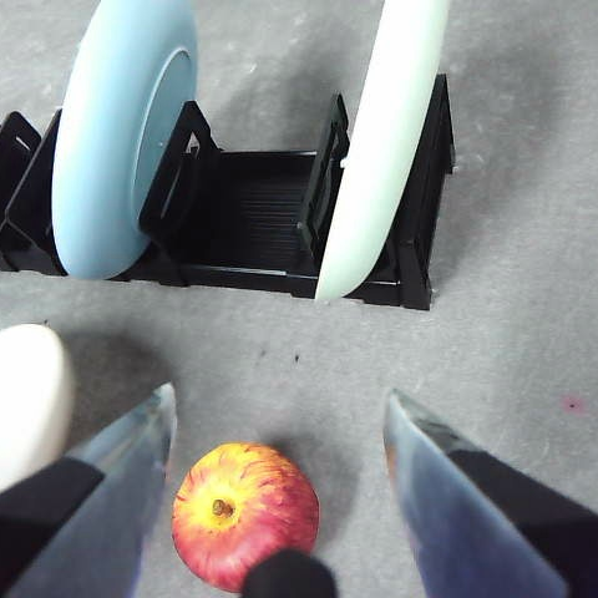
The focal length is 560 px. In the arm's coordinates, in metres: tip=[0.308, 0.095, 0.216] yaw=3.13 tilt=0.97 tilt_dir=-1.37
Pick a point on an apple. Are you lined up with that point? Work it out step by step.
Apple: at (247, 505)
Spot straight below the gripper: (387, 546)
Offset right in the picture: about -0.057 m
Offset up in the picture: about 0.010 m
Picture right, in the arm's axes = (cos(yaw), sin(yaw)) = (cos(3.13), sin(3.13)) = (-1.000, 0.012)
Picture up, in the arm's axes = (-sin(yaw), cos(yaw)) = (-0.012, -1.000)
Move = offset right * picture right + offset up * picture up = -0.057 * (-1.000, 0.012) + 0.010 * (-0.012, -1.000) = (0.057, -0.011) m
Goal = tip + move = (0.308, 0.095) + (0.057, -0.011) = (0.365, 0.084) m
Distance to move = sqrt(0.057^2 + (-0.011)^2) = 0.058 m
Lined up (within 0.02 m)? 0.058 >= 0.02, so no
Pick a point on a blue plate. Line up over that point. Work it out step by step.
Blue plate: at (133, 77)
Spot straight below the gripper: (387, 546)
Offset right in the picture: about -0.088 m
Offset up in the picture: about 0.199 m
Picture right, in the arm's axes = (cos(yaw), sin(yaw)) = (cos(3.13), sin(3.13)) = (-1.000, 0.012)
Picture up, in the arm's axes = (-sin(yaw), cos(yaw)) = (-0.012, -1.000)
Move = offset right * picture right + offset up * picture up = -0.088 * (-1.000, 0.012) + 0.199 * (-0.012, -1.000) = (0.086, -0.200) m
Goal = tip + move = (0.308, 0.095) + (0.086, -0.200) = (0.394, -0.105) m
Distance to move = sqrt(0.086^2 + (-0.200)^2) = 0.218 m
Lined up before moving (within 0.02 m)? 0.218 >= 0.02, so no
